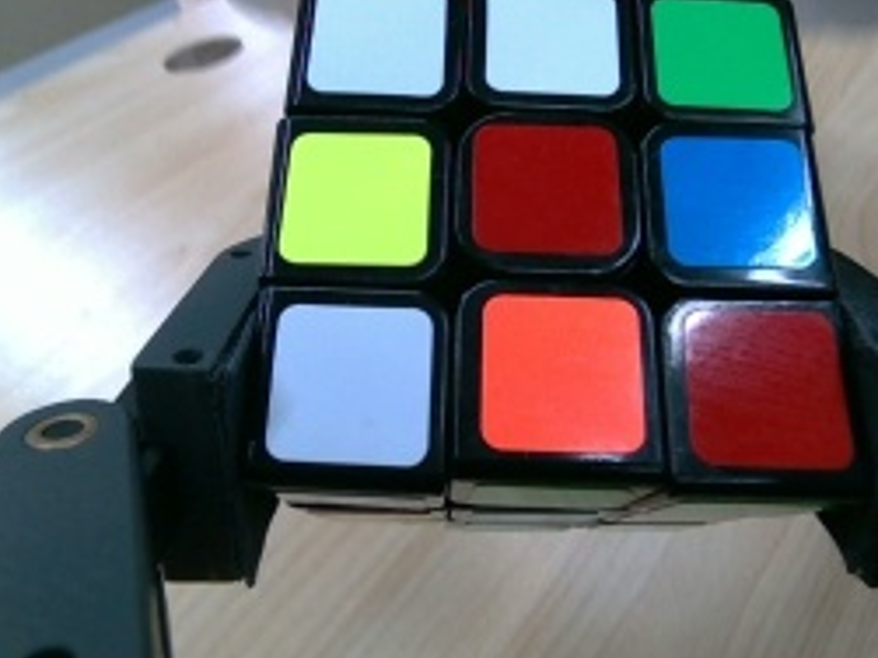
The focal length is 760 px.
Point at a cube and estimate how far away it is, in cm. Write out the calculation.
Pixel: (550, 236)
Endpoints: (268, 245), (830, 269)
Apparent size = √((830 − 268)² + (269 − 245)²) = 563 px
Physical size ≈ 6.0 cm
Distance = focal length × physical size / apparent size = 760 × 6.0 / 563 = 8.1 cm
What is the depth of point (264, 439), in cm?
7.6
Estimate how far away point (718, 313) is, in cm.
7.9
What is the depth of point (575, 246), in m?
0.081
